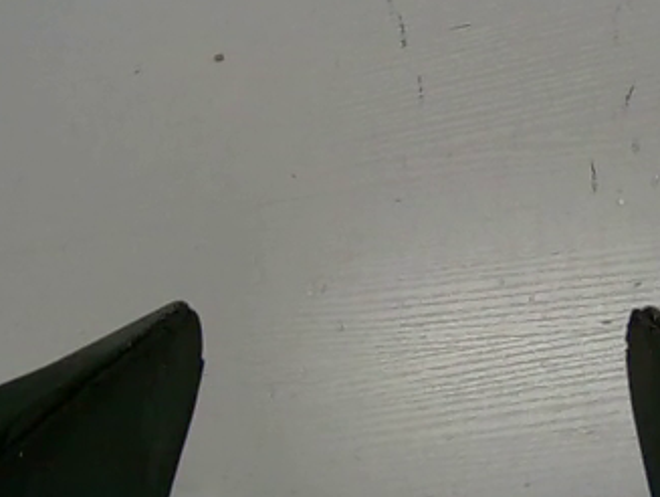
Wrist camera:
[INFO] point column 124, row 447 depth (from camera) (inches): 5
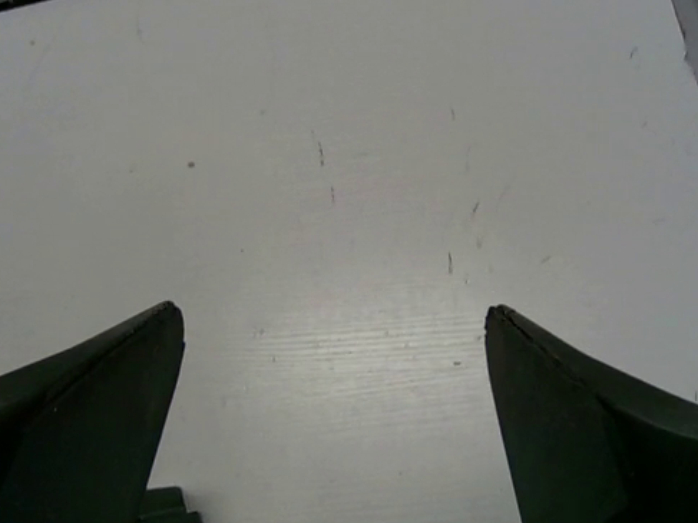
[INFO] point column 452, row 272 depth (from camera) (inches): 15
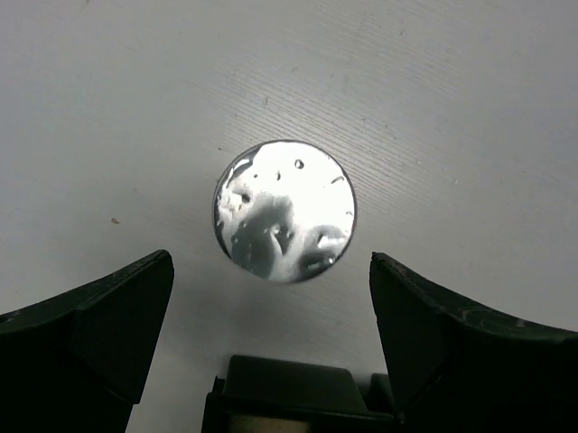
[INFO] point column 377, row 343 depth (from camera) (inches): 12
